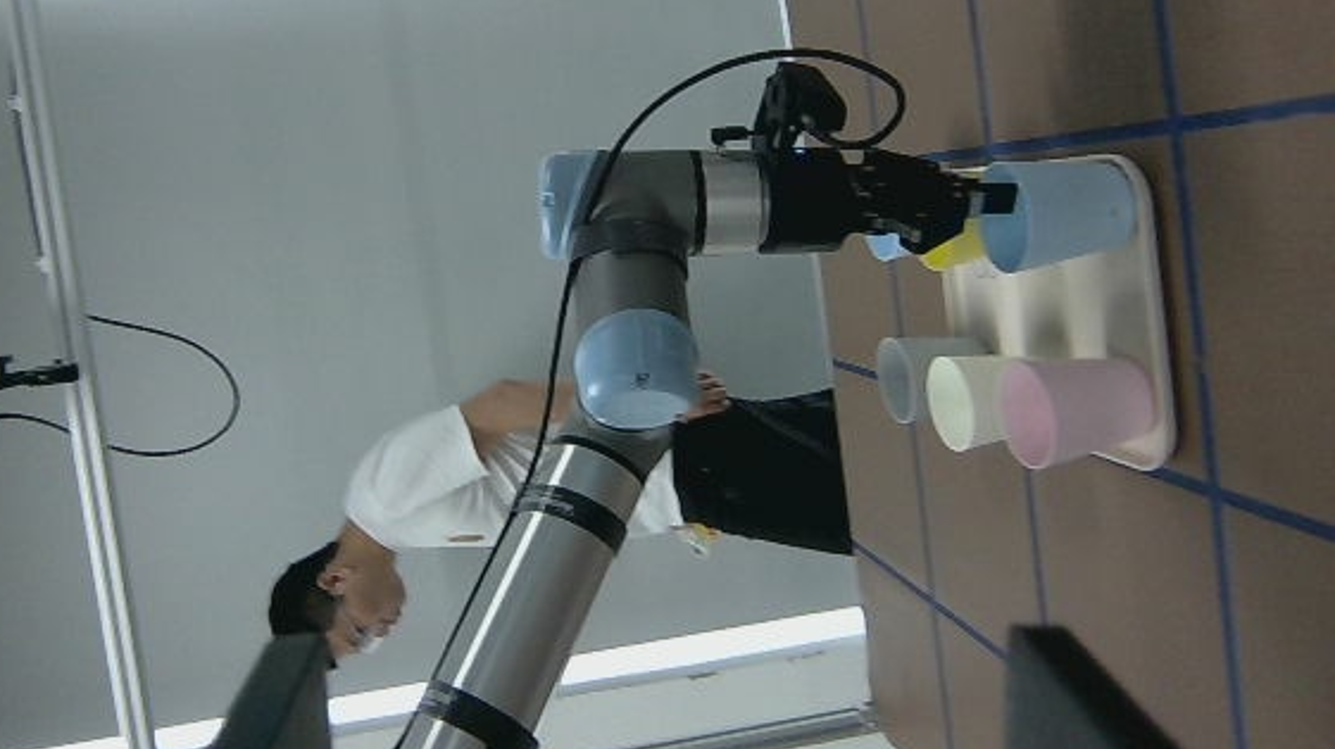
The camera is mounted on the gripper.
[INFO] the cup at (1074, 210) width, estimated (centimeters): 6.9
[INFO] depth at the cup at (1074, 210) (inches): 28.7
